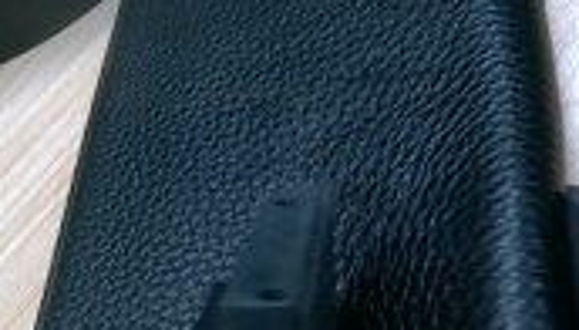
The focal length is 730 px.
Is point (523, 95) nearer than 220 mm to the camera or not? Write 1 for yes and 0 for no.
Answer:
1
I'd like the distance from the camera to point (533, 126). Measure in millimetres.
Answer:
Roughly 100 mm.
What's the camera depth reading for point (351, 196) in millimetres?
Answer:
Roughly 107 mm.
